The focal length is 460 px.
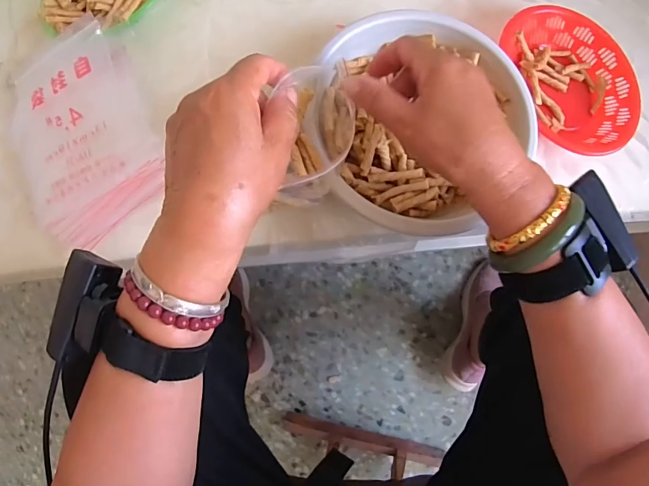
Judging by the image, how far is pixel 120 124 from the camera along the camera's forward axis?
40.3 cm

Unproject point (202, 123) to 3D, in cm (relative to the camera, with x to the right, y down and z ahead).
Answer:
(-6.4, -6.3, 23.2)

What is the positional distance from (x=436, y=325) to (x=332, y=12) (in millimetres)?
598

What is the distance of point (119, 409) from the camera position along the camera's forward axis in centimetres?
23.8

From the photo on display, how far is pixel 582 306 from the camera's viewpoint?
9.56 inches

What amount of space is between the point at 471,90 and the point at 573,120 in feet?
0.799

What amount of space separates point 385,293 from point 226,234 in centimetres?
64.0

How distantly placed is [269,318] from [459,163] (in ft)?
2.070

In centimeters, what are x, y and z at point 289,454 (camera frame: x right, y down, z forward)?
(-6.4, 39.4, 79.7)

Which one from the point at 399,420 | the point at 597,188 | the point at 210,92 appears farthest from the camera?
the point at 399,420

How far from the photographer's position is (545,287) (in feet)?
0.822

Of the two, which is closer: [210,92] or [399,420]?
[210,92]

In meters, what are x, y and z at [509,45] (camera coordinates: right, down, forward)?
(0.183, -0.195, 0.398)

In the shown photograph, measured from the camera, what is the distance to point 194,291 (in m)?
0.239

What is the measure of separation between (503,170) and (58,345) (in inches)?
11.36

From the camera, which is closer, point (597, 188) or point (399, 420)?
point (597, 188)

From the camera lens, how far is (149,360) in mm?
233

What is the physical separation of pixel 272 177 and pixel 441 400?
0.695 metres

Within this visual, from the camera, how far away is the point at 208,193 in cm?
22.7

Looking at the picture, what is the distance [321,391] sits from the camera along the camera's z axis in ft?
2.677

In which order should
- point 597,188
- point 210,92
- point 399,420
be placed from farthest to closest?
point 399,420 > point 597,188 > point 210,92

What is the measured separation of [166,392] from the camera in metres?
0.248
